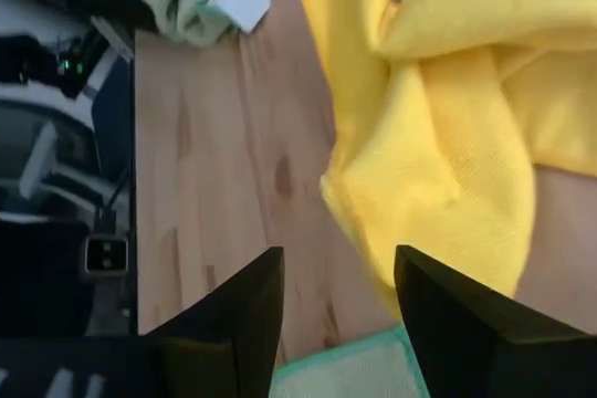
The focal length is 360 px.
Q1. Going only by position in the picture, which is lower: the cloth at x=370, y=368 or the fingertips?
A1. the cloth at x=370, y=368

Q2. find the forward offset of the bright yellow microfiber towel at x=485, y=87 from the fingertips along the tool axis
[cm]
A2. 8.1 centimeters

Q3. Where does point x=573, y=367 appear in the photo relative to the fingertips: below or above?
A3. below

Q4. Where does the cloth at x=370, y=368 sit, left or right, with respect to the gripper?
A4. right

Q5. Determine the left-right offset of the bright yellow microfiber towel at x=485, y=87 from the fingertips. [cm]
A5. right 7.3 centimeters

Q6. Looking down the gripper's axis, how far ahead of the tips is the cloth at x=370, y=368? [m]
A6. 0.055 meters

